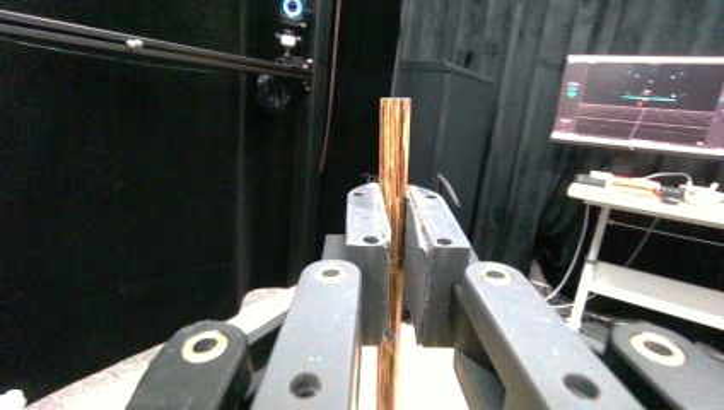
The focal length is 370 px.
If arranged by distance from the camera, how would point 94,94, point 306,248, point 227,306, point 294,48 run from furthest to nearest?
point 306,248 > point 227,306 > point 294,48 > point 94,94

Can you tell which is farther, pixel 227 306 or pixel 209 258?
pixel 227 306

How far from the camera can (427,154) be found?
1.51 m

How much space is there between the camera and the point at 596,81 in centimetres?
151.6

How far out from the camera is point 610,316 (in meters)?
1.87

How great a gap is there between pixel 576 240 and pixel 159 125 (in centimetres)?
189.0

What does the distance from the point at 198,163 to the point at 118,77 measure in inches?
13.11

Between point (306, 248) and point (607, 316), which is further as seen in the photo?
point (607, 316)

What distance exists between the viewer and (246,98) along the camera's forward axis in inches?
50.65

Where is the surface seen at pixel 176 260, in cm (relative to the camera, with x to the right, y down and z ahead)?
(-60.3, 17.9, 121.5)

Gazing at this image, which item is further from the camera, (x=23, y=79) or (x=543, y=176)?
(x=543, y=176)

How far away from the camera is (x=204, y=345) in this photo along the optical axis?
58mm

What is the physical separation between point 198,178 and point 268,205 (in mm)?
330

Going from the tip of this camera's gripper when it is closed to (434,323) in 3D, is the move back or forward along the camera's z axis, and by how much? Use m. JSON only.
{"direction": "back", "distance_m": 0.028}

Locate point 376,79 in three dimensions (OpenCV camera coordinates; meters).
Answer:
(0.061, -0.465, 1.358)

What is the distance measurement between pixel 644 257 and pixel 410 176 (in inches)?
44.24

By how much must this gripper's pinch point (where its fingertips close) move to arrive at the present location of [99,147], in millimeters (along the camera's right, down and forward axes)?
(-683, -160, 840)

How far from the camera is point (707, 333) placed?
1.68m

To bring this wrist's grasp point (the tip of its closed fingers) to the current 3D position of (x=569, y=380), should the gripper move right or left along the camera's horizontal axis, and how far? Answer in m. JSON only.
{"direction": "right", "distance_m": 0.020}

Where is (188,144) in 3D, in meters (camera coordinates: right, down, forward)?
(-0.537, -0.194, 1.158)

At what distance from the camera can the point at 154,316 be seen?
3.927 ft

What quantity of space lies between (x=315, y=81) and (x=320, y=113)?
12.3cm

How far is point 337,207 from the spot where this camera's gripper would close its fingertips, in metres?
1.44

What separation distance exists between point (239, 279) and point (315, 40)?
3.117 ft

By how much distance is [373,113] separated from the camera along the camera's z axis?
54.75 inches

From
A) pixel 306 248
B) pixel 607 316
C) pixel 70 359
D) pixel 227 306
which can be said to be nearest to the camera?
pixel 70 359

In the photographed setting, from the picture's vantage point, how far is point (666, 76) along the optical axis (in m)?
1.40
